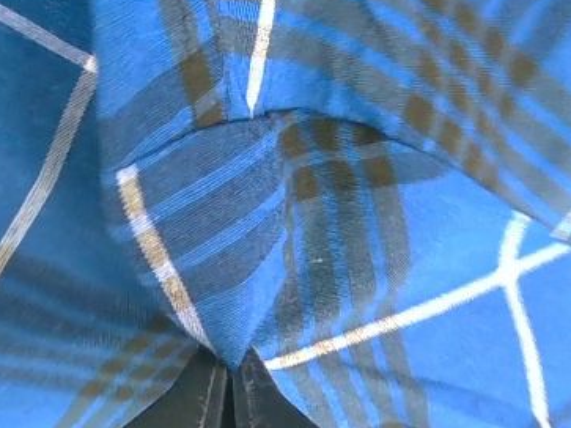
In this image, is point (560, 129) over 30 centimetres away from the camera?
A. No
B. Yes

A

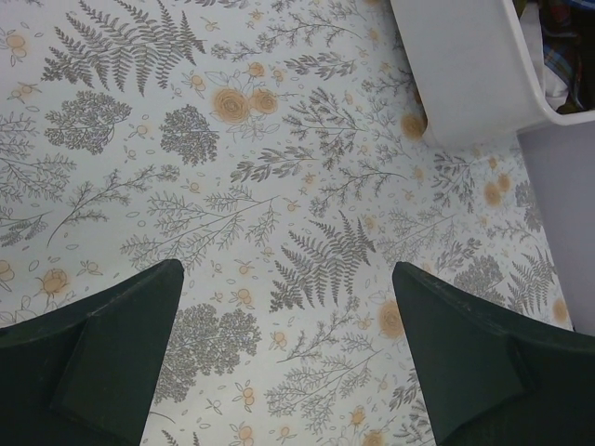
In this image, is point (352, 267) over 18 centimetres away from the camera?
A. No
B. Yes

B

